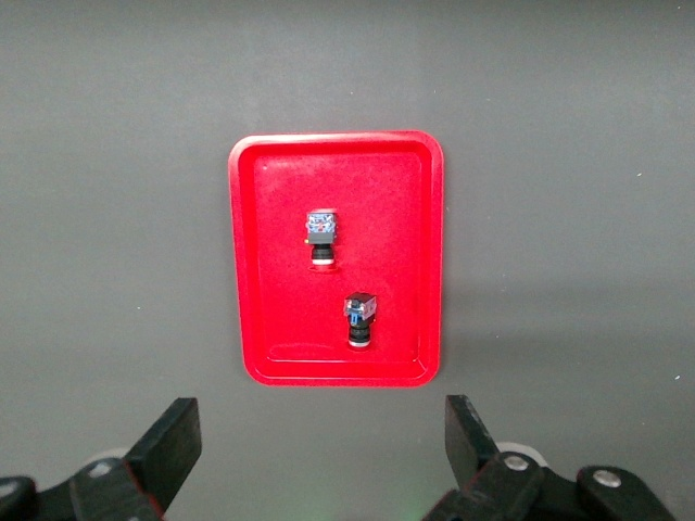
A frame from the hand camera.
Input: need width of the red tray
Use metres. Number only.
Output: 0.265
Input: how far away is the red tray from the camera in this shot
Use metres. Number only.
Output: 0.540
